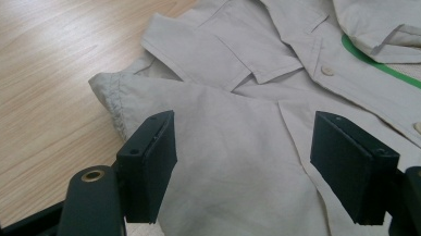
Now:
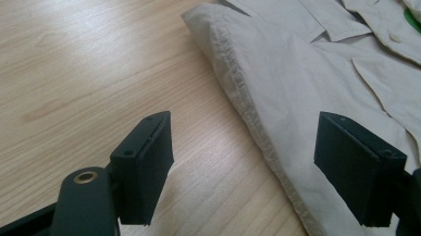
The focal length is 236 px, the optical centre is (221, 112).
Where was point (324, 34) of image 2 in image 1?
[251, 76]
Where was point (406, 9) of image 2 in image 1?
[343, 34]
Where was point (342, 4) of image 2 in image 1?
[277, 36]
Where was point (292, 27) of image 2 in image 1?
[213, 75]
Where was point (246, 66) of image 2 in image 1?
hidden
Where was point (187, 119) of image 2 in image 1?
hidden
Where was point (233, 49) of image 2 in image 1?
[125, 125]
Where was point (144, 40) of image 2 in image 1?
[64, 105]
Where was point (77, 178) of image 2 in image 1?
on the gripper
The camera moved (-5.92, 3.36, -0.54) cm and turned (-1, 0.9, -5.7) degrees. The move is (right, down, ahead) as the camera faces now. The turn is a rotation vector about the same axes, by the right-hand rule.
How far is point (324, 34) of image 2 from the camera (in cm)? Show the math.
In image 1: (251, 76)
Lens distortion: small
With the camera's turn undone = (251, 76) rotated by (1, -0.9, 5.7) degrees = (251, 75)
Shift in x = 251 - 324 = -73 px
Pixels from centre = 251 - 221 = 30 px
Depth = (focal length × move right - pixels from centre × move ahead) / shift = (236 × (-5.92) - 30 × (-0.54)) / (-73) = (-1397.12 - (-16.2)) / (-73) = -1380.92 / (-73) = 18.9 cm
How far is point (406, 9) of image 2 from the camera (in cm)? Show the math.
In image 1: (343, 34)
Lens distortion: small
With the camera's turn undone = (343, 34) rotated by (1, -0.9, 5.7) degrees = (346, 42)
Shift in x = 346 - 406 = -60 px
Pixels from centre = 346 - 221 = 125 px
Depth = (focal length × move right - pixels from centre × move ahead) / shift = (236 × (-5.92) - 125 × (-0.54)) / (-60) = (-1397.12 - (-67.5)) / (-60) = -1329.62 / (-60) = 22.2 cm
